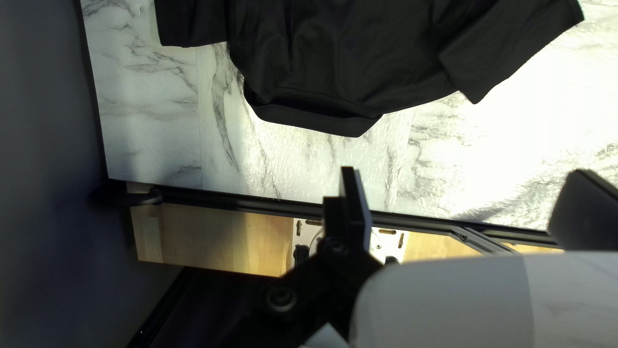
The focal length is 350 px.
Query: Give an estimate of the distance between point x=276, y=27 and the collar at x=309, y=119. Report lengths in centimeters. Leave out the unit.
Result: 12.1
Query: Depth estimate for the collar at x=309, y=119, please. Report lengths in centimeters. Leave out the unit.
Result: 47.3
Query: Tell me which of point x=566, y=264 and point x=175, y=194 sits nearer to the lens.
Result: point x=566, y=264
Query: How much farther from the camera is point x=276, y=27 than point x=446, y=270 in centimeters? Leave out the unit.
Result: 34.2
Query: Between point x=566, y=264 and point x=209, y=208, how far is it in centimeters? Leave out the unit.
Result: 55.9
